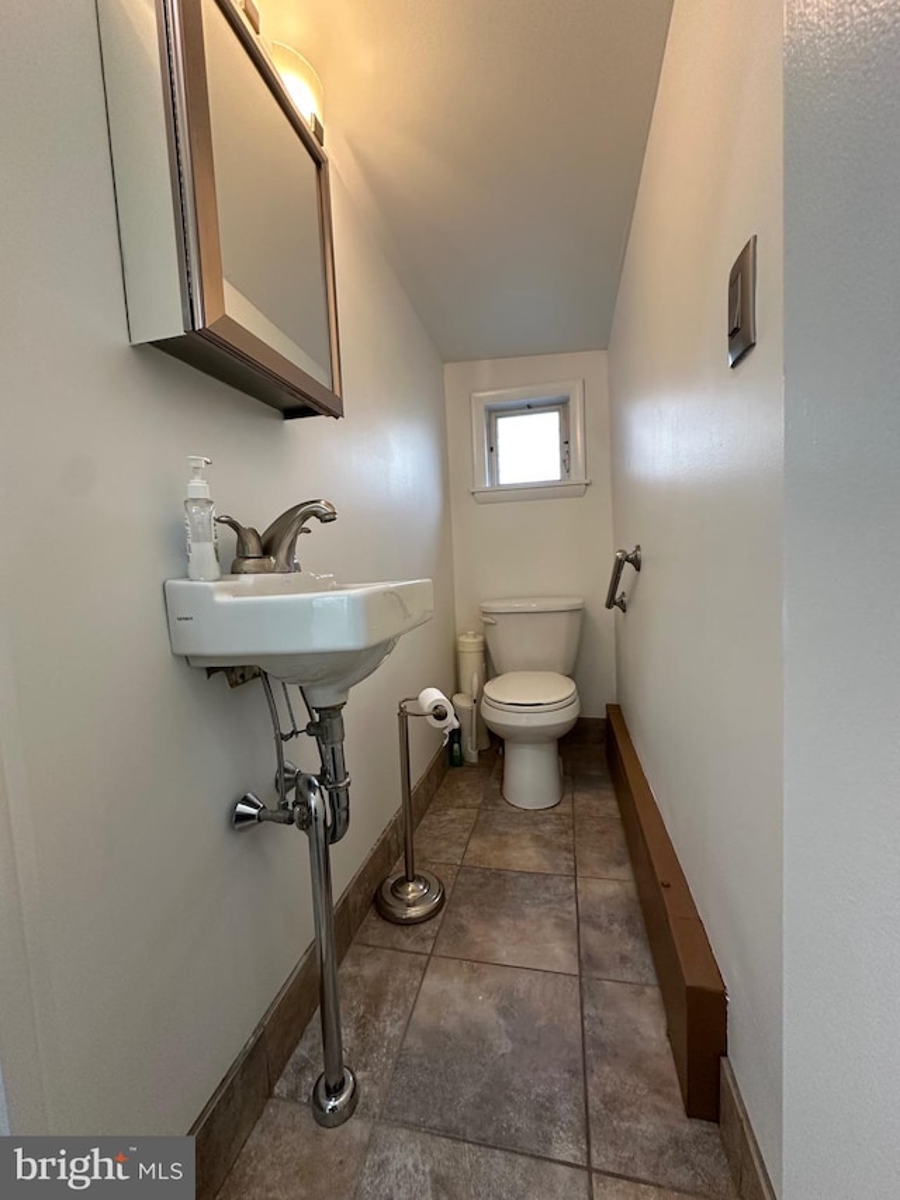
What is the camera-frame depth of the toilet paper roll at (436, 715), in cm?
120.6
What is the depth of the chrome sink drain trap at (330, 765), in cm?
87.1
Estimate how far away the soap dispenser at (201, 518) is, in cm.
70.1
